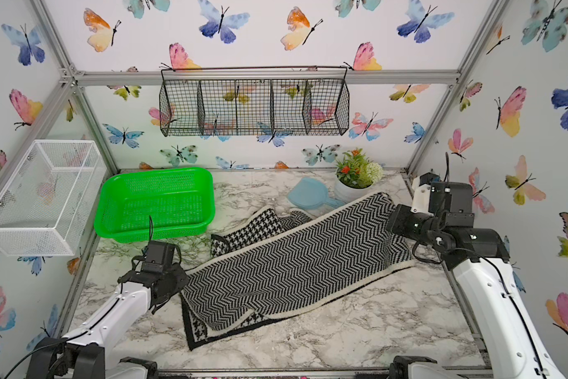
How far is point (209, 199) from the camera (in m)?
1.030
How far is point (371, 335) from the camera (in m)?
0.842
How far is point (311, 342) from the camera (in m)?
0.831
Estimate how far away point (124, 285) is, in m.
0.600
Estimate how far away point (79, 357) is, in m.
0.420
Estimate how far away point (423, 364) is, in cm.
64.1
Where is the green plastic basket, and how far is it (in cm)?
(136, 205), 112.3 cm
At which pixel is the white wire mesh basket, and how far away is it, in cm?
(50, 191), 77.9 cm
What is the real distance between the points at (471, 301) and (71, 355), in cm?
60.0
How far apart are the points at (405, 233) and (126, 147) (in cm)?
98.8
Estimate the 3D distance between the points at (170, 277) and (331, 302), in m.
0.448
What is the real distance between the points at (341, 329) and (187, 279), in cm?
44.2
